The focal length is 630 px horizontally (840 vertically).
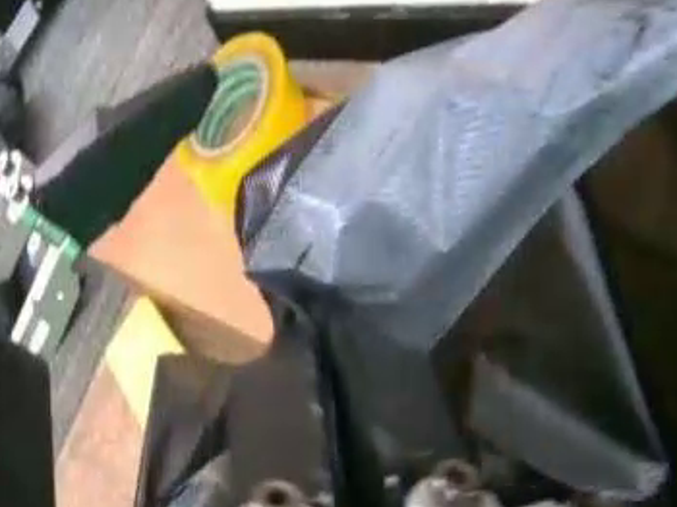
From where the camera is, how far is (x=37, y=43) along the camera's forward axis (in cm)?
101.5

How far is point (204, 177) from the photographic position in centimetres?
56.9

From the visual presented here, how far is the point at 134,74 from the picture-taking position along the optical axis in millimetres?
865

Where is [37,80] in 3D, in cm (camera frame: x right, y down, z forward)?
(-48.4, -21.1, 97.4)

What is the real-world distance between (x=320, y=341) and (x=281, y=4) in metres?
0.59

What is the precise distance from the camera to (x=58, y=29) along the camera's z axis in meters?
1.01

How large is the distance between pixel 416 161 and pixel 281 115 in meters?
0.44

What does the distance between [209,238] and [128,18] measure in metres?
0.47

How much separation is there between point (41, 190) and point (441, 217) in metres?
0.12

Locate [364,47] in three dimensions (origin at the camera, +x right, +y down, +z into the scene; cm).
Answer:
(2.2, -15.3, 65.3)

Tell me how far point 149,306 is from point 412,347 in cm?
52.9

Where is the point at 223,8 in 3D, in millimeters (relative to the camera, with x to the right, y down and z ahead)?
(-134, -208, 725)

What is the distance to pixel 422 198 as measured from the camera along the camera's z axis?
127 mm

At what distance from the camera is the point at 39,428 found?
0.16 metres

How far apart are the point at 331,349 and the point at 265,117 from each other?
0.45 metres

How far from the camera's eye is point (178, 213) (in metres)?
0.61

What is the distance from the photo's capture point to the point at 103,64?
910 mm

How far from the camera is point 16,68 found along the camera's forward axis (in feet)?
3.30
